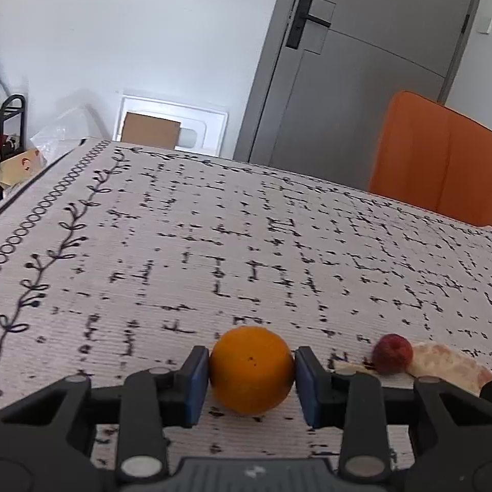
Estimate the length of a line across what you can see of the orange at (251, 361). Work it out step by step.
True size: about 3.4 cm
Edges: (250, 416), (252, 326)
Apparent size = sqrt((252 - 250)^2 + (416 - 326)^2) = 90 px
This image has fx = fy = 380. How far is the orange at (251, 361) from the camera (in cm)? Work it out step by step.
Distance from the camera = focal length * true size / apparent size = 380 * 3.4 / 90 = 14.4 cm
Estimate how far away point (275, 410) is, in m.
0.17
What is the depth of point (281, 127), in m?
1.60
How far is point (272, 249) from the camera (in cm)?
29.8
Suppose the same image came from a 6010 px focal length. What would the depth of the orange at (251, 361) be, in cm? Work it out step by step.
Distance from the camera = focal length * true size / apparent size = 6010 * 3.4 / 90 = 227.0 cm
